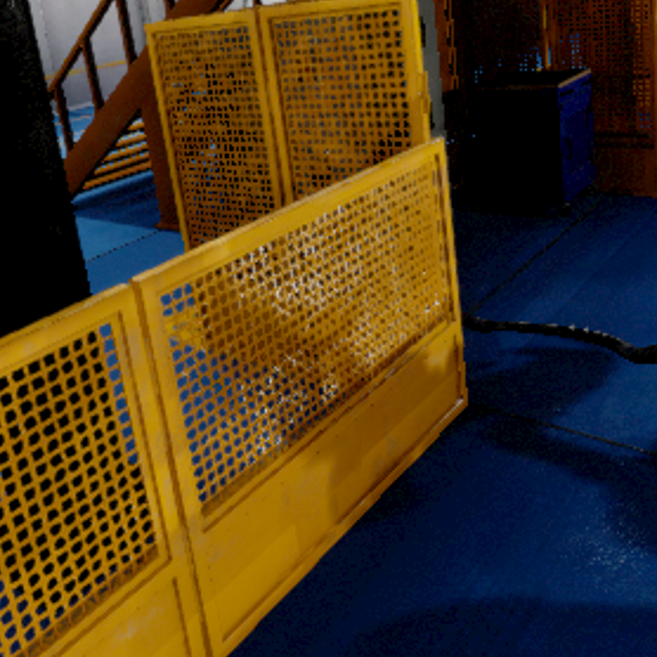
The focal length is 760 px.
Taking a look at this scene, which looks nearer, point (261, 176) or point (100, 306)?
point (100, 306)

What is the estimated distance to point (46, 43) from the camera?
1844cm

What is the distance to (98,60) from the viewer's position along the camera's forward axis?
65.8ft

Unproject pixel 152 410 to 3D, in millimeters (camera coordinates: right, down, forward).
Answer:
(-580, 243, 2520)

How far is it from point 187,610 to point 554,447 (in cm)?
198

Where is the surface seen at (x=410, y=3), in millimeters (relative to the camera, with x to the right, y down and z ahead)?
(385, -1542, 3383)

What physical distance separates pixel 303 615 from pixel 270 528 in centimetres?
34

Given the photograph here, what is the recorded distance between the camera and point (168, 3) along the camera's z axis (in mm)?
6834

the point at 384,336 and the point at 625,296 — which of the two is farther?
the point at 625,296

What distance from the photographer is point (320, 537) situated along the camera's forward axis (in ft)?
11.4

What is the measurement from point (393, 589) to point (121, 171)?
8420 millimetres

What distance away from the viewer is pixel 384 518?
11.9ft

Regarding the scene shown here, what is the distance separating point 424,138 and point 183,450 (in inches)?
76.1

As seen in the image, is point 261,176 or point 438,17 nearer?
point 261,176

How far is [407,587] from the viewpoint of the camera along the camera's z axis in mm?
3267

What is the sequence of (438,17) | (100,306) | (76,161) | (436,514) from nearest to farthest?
(100,306) → (436,514) → (438,17) → (76,161)

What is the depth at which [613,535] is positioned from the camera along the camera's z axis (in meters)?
3.41

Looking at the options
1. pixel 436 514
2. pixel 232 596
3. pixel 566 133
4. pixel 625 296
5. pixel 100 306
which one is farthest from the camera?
pixel 566 133

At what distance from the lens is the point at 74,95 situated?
19706 mm

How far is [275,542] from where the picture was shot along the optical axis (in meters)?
3.22

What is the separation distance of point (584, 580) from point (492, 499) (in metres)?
0.55

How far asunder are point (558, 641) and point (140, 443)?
163cm

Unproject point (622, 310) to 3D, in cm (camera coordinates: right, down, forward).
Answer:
(191, -17, 518)
